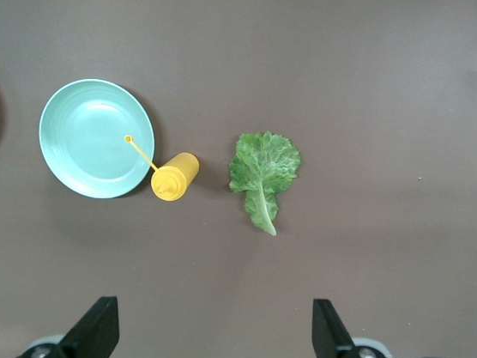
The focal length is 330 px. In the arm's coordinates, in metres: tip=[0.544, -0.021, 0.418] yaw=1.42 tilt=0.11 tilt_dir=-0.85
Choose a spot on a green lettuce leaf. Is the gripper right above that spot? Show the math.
Green lettuce leaf: at (266, 162)
Spot straight below the gripper: (248, 174)
Offset right in the picture ≈ 0.030 m
Offset up in the picture ≈ 0.020 m
Picture right, in the arm's axes = (cos(yaw), sin(yaw)) = (cos(1.42), sin(1.42)) = (0.150, 0.989)
Picture up, in the arm's axes = (-sin(yaw), cos(yaw)) = (-0.989, 0.150)
Move = offset right × picture right + offset up × picture up = 0.030 × (0.150, 0.989) + 0.020 × (-0.989, 0.150) = (-0.015, 0.033) m
Target = tip + move = (0.544, -0.021) + (-0.015, 0.033) = (0.529, 0.012) m
Distance to move = √((-0.015)² + 0.033²) = 0.036 m
Lined up (within 0.02 m)? 0.036 ≥ 0.02, so no
